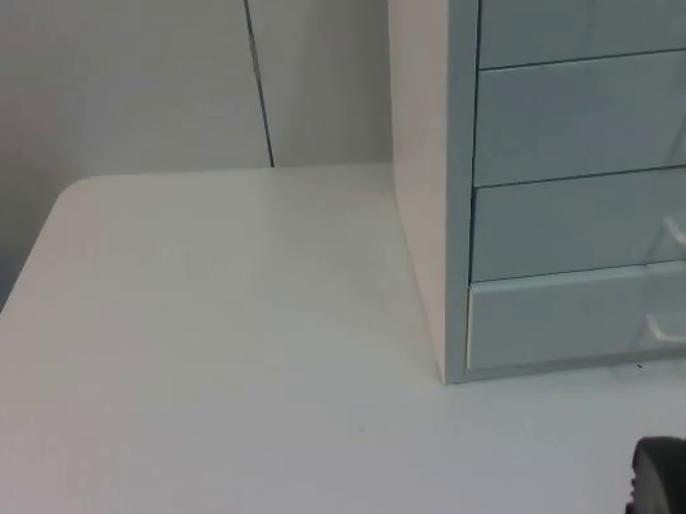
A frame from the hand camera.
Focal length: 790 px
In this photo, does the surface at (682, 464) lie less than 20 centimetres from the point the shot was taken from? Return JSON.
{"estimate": true}
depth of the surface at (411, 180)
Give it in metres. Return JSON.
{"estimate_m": 0.627}
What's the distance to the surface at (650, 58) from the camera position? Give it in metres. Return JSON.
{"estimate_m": 0.422}
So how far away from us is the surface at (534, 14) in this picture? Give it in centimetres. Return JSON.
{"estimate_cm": 40.2}
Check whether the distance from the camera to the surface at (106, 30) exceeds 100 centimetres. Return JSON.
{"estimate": false}
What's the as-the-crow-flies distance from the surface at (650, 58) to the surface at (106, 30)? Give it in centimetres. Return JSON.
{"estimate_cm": 49.6}
